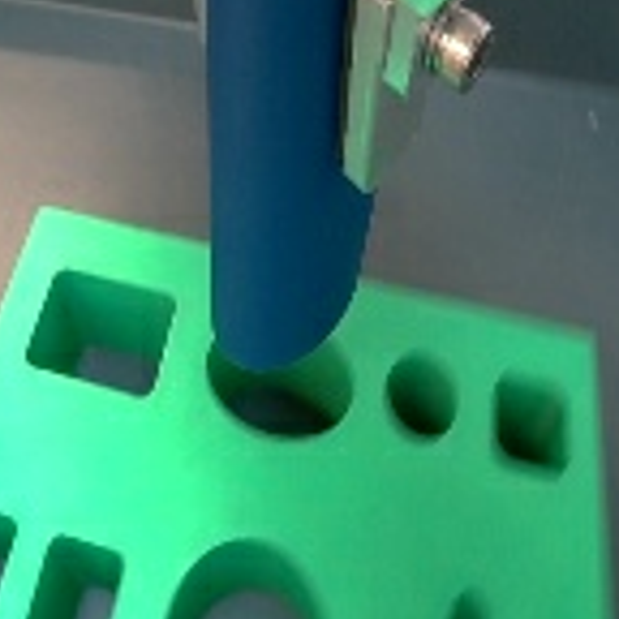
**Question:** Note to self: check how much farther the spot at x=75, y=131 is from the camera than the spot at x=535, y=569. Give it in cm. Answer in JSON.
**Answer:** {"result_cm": 12.8}

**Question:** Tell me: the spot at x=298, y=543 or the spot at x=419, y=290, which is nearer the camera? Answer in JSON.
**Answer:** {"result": "spot at x=298, y=543"}

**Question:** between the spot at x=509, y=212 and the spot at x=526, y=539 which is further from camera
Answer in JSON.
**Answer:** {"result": "spot at x=509, y=212"}

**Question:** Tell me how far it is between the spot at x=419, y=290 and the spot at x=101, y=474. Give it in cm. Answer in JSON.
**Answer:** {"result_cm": 16.4}

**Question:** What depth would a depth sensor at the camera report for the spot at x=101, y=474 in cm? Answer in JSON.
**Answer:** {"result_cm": 23.6}

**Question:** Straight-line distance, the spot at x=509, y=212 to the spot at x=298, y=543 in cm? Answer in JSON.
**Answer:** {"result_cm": 18.6}

